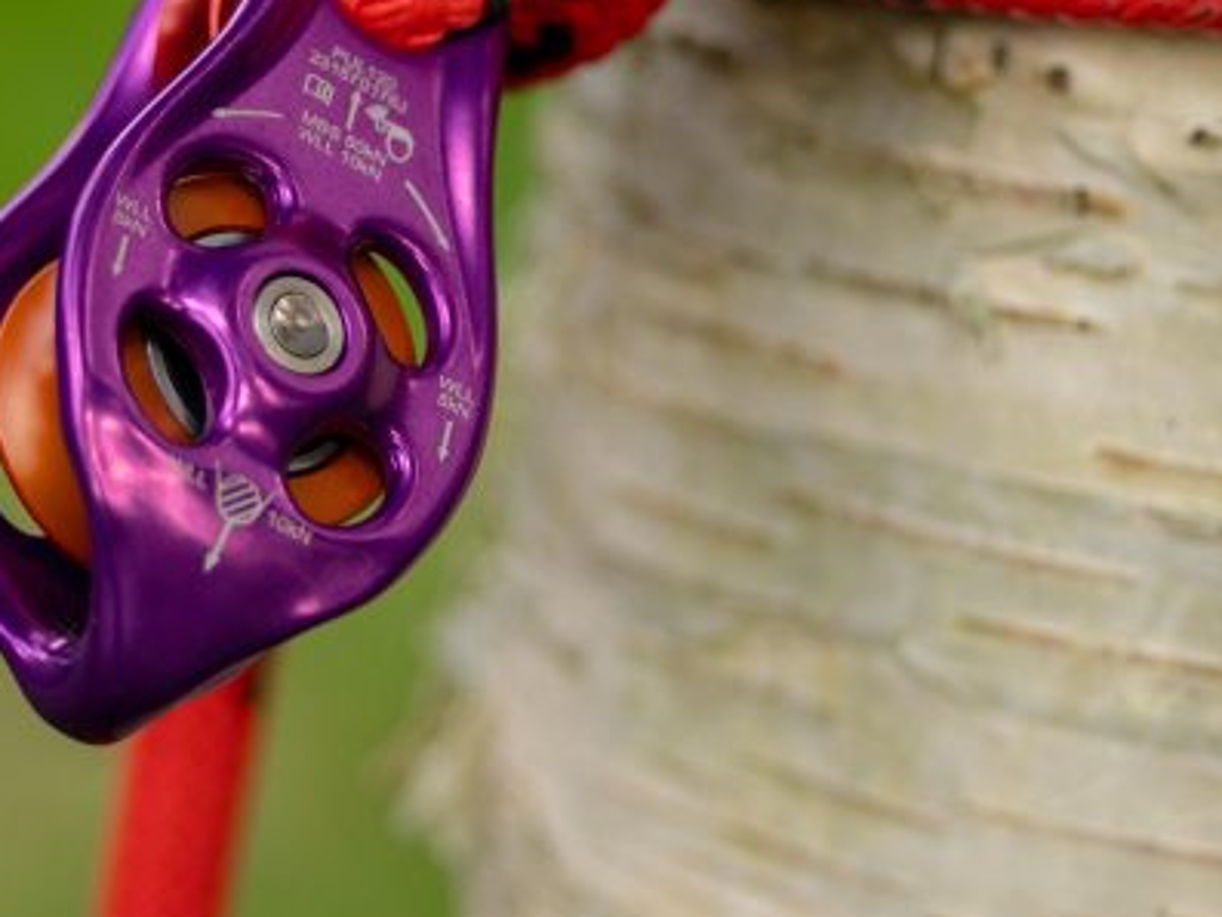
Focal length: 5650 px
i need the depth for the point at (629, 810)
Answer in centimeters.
Roughly 68.8 cm.
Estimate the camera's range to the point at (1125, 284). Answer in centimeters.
Roughly 63.2 cm.
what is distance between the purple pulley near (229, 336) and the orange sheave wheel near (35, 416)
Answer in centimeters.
Roughly 2.3 cm.
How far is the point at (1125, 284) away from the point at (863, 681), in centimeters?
Roughly 5.8 cm.
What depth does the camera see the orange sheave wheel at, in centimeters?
Roughly 58.3 cm.
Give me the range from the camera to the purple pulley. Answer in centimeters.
Roughly 57.6 cm.
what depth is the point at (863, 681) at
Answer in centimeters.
Roughly 65.4 cm.
